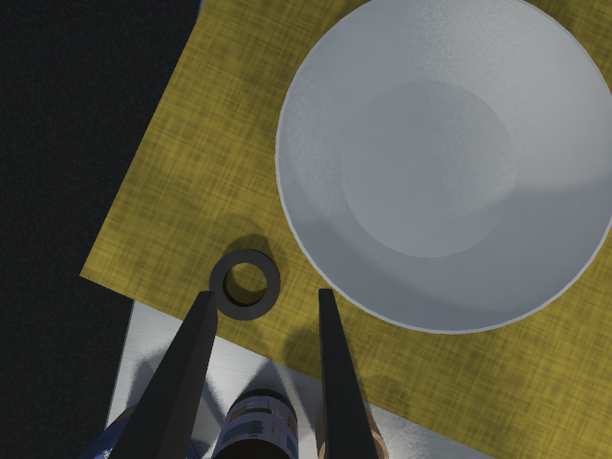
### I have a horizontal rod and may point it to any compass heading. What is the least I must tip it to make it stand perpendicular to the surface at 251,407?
0°

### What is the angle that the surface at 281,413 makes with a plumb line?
0°

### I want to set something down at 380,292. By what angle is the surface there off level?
47°

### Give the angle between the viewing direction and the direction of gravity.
2°

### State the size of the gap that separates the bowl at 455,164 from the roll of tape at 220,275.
3.6 cm

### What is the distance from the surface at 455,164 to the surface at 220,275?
19.6 cm

